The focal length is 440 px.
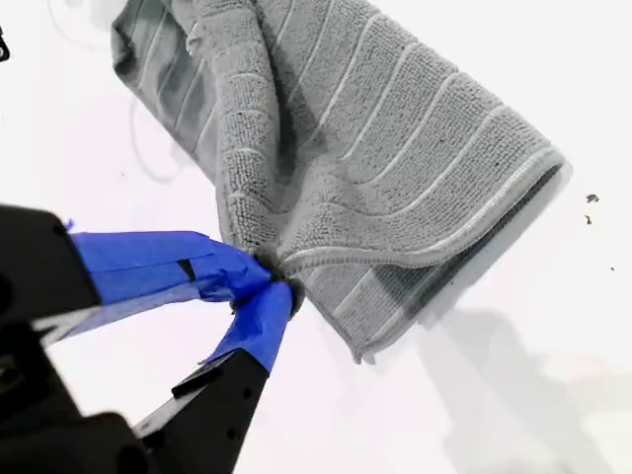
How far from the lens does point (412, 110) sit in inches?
7.24

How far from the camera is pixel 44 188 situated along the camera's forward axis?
458mm

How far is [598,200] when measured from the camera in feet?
0.569

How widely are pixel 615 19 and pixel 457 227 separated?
3.74 inches

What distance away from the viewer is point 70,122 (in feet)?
1.375

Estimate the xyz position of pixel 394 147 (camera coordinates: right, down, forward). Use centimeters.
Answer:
(3.2, -3.8, 19.1)

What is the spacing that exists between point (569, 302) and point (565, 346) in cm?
1.8

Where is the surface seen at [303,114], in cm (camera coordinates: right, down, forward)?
(-0.8, -6.3, 23.0)

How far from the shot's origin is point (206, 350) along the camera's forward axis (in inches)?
12.41

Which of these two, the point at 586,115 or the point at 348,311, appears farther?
the point at 348,311

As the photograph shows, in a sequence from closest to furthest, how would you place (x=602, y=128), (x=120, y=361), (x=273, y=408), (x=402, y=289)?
(x=602, y=128) < (x=402, y=289) < (x=273, y=408) < (x=120, y=361)

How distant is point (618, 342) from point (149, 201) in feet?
1.054

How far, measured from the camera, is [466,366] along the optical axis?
208 mm

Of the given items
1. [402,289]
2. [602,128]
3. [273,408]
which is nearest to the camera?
[602,128]

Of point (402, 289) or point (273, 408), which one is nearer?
point (402, 289)

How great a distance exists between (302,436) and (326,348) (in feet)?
0.193

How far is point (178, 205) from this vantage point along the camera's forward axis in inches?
13.30

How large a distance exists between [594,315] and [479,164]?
0.250ft

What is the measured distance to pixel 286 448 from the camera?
0.900 feet

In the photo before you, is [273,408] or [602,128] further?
[273,408]

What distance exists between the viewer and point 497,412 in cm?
20.0

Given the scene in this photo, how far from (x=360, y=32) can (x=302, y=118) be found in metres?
0.050

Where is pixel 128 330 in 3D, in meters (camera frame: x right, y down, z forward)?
(-0.159, 0.078, 0.373)
